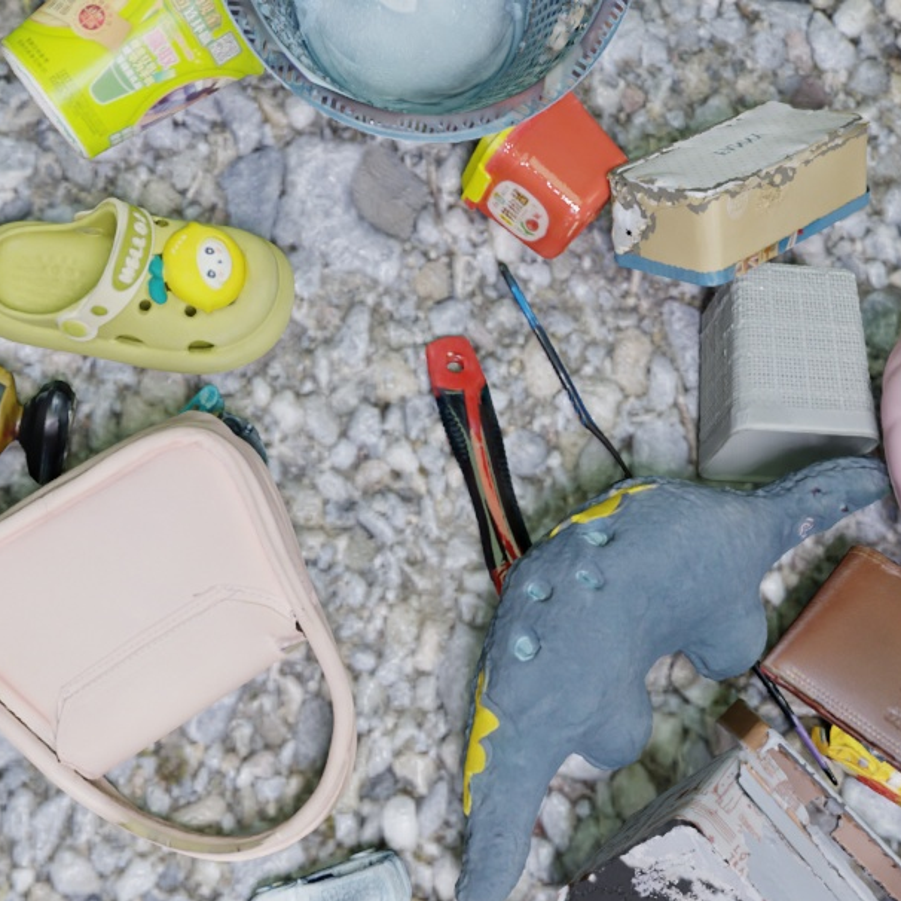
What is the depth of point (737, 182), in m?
0.804
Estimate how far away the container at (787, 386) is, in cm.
83.4
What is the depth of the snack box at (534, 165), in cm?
84.1
